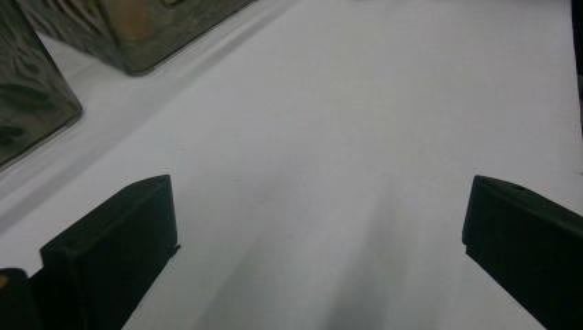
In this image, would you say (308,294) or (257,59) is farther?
(257,59)

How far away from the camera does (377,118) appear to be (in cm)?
18.6

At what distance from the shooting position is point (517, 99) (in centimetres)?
20.7

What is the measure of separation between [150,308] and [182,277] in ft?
0.05

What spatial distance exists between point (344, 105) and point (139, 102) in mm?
127

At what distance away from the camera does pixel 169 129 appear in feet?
0.55

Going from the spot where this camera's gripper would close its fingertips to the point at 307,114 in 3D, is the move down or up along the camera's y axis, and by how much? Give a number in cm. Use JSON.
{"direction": "up", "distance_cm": 3.8}

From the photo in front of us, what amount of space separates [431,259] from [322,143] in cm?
8.0

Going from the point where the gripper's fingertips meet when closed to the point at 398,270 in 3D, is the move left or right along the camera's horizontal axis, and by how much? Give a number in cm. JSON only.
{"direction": "right", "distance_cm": 3.7}

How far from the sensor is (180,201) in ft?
0.47

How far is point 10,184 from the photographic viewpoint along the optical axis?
5.58 inches

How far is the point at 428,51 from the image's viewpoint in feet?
0.78

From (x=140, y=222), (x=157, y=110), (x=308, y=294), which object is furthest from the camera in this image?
(x=157, y=110)

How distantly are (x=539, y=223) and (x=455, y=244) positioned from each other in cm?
8.4

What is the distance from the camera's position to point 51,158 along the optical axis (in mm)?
152

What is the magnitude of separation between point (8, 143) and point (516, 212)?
0.20 metres

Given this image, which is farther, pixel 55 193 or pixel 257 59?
pixel 257 59

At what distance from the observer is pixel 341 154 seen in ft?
0.55

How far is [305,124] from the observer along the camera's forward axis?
0.18 metres

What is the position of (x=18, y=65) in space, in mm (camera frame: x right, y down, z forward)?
(-123, -45, 134)

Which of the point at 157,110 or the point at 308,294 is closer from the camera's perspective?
the point at 308,294

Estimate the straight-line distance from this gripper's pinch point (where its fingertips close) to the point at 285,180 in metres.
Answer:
0.04

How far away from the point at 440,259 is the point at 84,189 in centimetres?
17.0

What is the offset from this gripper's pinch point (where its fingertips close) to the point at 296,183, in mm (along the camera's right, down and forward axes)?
(-7, 2, 40)

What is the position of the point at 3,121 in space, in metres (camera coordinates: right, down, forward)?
(-0.134, -0.020, 0.138)

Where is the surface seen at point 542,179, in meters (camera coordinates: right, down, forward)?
(0.140, 0.008, 0.166)

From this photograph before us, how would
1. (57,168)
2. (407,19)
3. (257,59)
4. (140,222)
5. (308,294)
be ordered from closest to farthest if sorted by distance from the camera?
(140,222), (308,294), (57,168), (257,59), (407,19)
